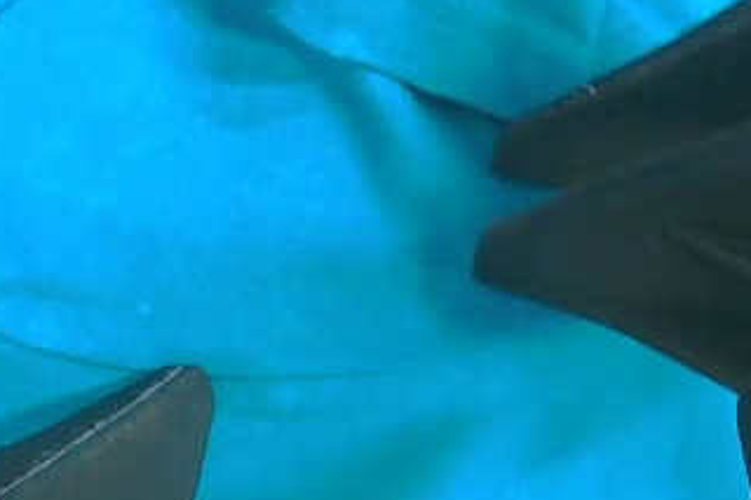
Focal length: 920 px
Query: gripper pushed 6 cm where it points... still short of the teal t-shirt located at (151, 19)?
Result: no
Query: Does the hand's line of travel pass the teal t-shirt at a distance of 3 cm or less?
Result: no
